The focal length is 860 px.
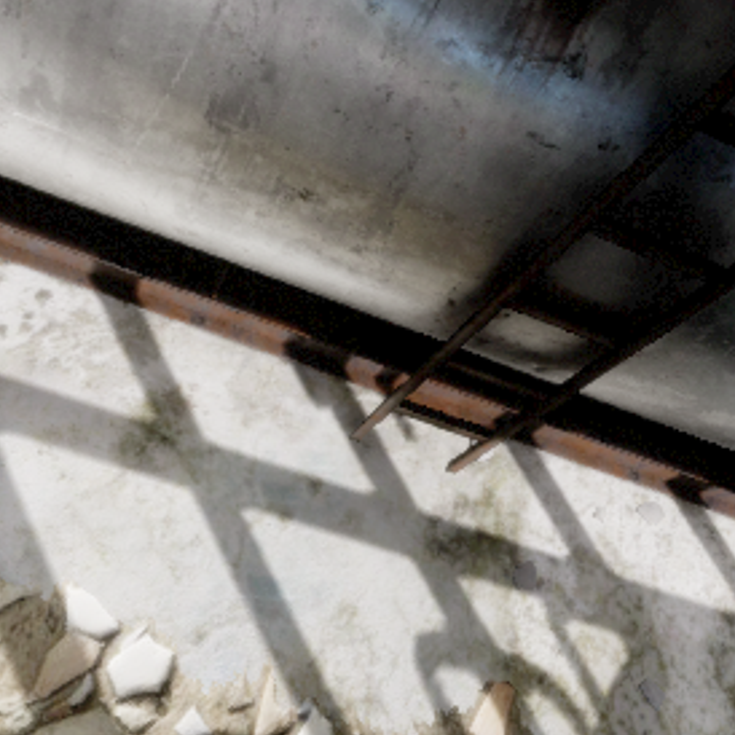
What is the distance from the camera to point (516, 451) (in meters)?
5.55

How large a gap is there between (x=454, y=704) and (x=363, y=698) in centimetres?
52

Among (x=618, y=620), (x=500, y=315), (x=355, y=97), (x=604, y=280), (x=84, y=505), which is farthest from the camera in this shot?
(x=618, y=620)

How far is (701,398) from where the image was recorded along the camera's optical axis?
401 cm

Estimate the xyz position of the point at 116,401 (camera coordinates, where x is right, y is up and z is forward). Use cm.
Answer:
(-136, -16, 477)

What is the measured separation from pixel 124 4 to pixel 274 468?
2.84 metres

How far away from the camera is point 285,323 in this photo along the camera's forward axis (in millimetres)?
4886

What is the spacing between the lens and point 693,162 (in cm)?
298

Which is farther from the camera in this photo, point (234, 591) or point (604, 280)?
point (234, 591)

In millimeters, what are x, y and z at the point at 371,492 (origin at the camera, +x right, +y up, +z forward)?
(32, -695, 5102)

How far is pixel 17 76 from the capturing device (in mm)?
2992

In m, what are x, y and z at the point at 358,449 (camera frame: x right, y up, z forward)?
(-0.05, -0.46, 5.17)

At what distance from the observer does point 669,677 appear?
533cm

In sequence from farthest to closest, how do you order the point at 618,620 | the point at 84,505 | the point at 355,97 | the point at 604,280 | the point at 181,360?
the point at 618,620, the point at 181,360, the point at 84,505, the point at 604,280, the point at 355,97

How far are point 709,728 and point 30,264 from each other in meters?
4.77

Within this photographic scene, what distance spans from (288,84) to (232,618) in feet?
9.29

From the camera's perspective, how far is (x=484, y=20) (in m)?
2.69

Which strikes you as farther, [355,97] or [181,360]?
[181,360]

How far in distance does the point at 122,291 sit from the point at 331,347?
1254 mm

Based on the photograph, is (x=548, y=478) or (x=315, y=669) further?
(x=548, y=478)

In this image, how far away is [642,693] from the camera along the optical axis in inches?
206

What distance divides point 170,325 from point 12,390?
911 mm

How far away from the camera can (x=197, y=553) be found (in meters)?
4.63
